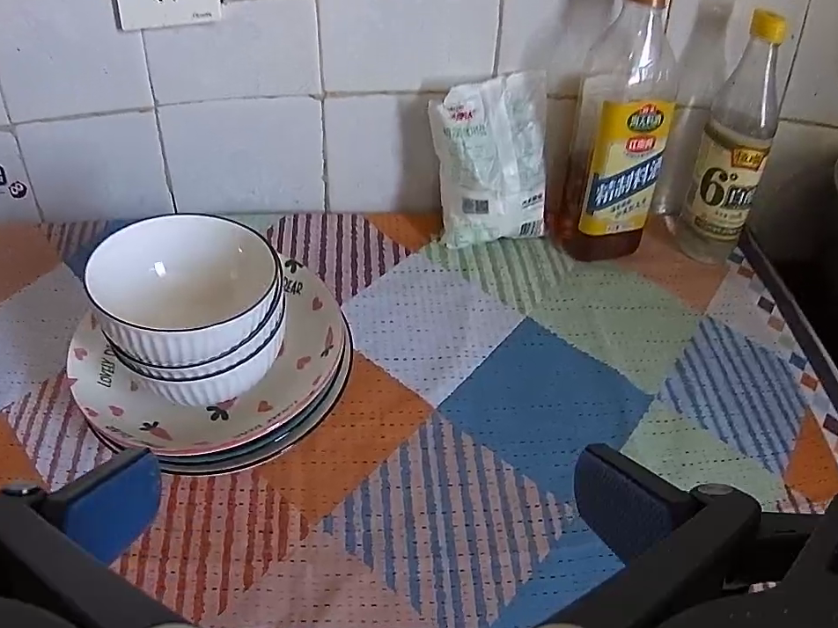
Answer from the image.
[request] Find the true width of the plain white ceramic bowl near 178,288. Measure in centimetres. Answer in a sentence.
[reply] The width across the plain white ceramic bowl near 178,288 works out to 11.2 cm.
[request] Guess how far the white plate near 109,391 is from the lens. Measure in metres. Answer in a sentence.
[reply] The z-distance from the camera to the white plate near 109,391 is 0.407 m.
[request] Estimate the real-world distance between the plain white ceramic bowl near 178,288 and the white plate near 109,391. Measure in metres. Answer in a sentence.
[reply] The actual distance between the plain white ceramic bowl near 178,288 and the white plate near 109,391 is close to 0.088 m.
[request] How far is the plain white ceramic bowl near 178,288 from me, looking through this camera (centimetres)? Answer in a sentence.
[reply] From where the picture was taken, the plain white ceramic bowl near 178,288 is about 38.7 cm away.
